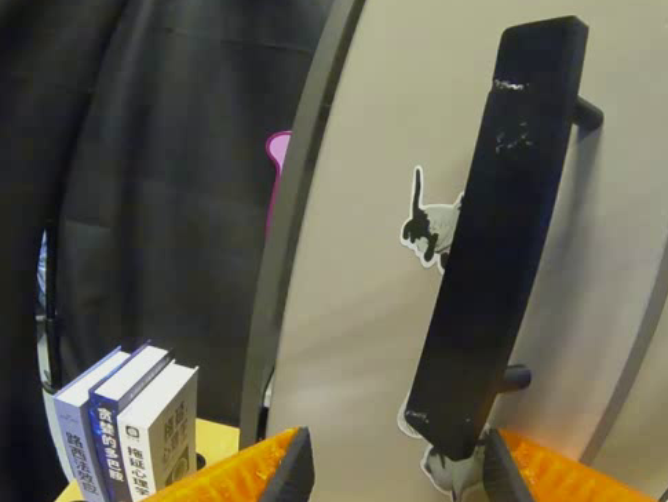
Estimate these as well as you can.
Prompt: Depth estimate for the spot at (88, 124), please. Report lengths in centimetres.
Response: 56.3 centimeters from the camera.

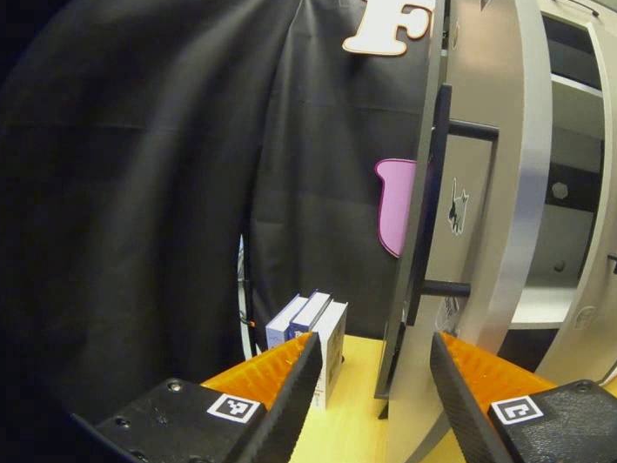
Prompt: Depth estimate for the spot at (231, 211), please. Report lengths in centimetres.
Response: 60.4 centimeters from the camera.

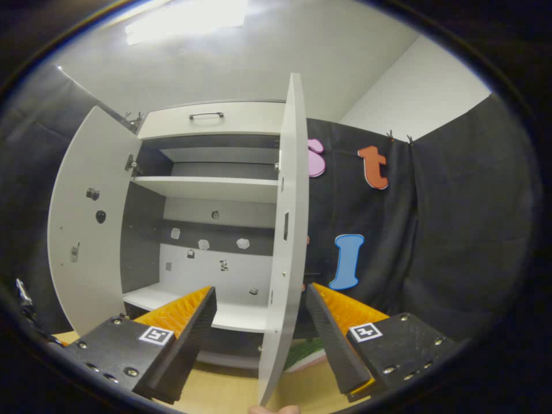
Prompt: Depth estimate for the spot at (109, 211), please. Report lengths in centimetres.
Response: 31.4 centimeters from the camera.

